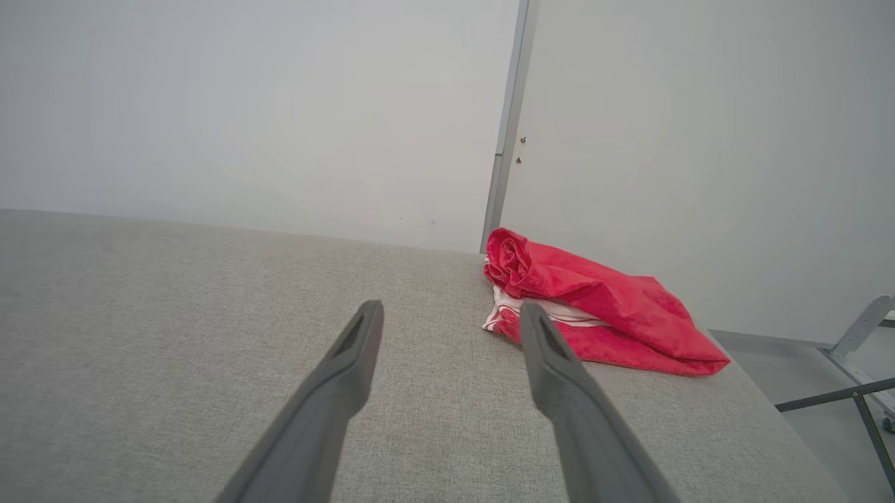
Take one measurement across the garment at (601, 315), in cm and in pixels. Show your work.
Real size ≈ 23.1 cm
Edges: (485, 277), (727, 357)
Size in pixels = √((727 − 485)² + (357 − 277)²) = 255 px
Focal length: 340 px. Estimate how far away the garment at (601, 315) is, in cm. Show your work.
Distance from the camera = focal length × real size / size in pixels = 340 × 23.1 / 255 = 30.8 cm
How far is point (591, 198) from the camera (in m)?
0.728
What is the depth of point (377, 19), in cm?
47.6
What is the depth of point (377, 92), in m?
0.516
